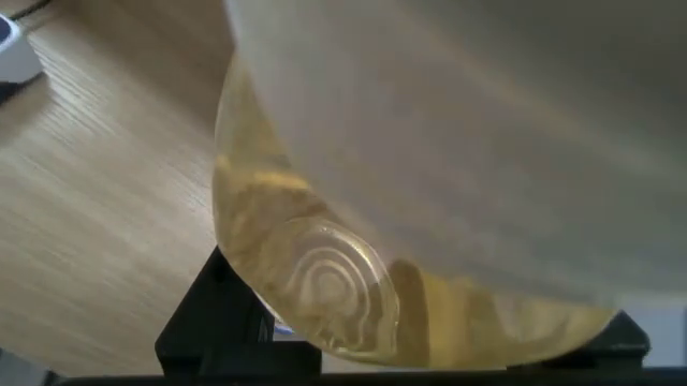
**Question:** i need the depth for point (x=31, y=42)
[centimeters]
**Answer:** Around 29.0 centimeters.

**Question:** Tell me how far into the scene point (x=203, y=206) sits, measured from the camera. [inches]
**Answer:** Around 13.0 inches.

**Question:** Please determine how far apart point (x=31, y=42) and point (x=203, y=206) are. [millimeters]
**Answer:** Around 193 millimeters.

